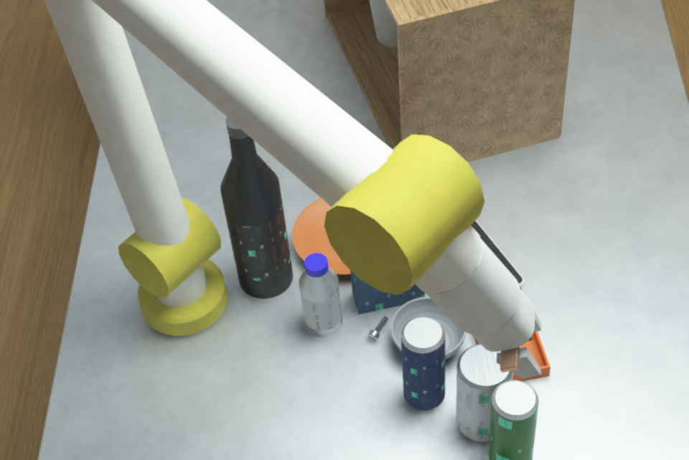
Need depth of the bolt at pixel (375, 332) from the camera. Tell me briefly.
Answer: From the lens, the bolt at pixel (375, 332) is about 5.1 ft away.
From this vantage point, how far off is the can at pixel (423, 363)? Tell me briefly.
Answer: The distance from the camera to the can at pixel (423, 363) is 4.6 ft.
Am I right that pixel (298, 205) is closer to the camera than pixel (472, 411), or not? Reply YES or NO.
Answer: NO
Checking: how far is pixel (130, 387) from the can at pixel (423, 363)? Tell me briefly.
Answer: From pixel (130, 387) to the can at pixel (423, 363) it is 1.3 ft.
Need to know if pixel (57, 208) is further from the camera than pixel (312, 254). Reply YES or NO.
Answer: YES
camera to pixel (21, 175) distance pls
Tell me briefly.
Answer: Pixel (21, 175) is at a depth of 10.3 ft.
